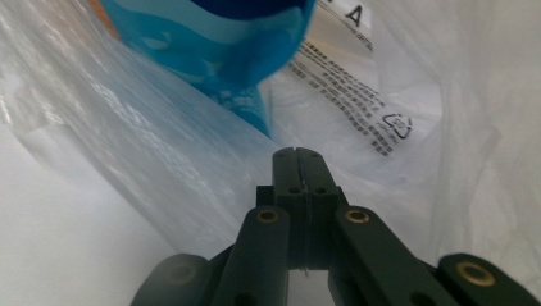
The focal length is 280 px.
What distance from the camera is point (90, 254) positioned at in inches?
4.75

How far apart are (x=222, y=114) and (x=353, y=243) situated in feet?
0.334

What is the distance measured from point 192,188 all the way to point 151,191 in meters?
0.019

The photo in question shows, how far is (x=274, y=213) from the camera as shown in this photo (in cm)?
7.0

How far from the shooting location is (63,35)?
0.161m

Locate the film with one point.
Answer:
(146, 140)

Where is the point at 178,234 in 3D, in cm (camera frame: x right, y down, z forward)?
(-4.0, 3.6, 12.1)

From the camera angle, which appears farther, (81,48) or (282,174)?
(81,48)

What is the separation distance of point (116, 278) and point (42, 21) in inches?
6.13

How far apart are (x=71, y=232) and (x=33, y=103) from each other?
0.073 meters

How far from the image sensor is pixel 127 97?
0.147 m

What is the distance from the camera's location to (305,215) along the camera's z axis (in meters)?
0.078

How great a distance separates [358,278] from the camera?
0.191 ft

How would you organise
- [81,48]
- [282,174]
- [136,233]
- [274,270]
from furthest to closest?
[81,48] → [136,233] → [282,174] → [274,270]

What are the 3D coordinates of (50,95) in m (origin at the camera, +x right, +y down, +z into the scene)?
(-0.116, -0.031, 0.146)

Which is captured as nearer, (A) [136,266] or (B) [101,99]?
(A) [136,266]

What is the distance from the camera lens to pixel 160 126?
14.5 cm

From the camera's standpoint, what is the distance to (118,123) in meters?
0.142
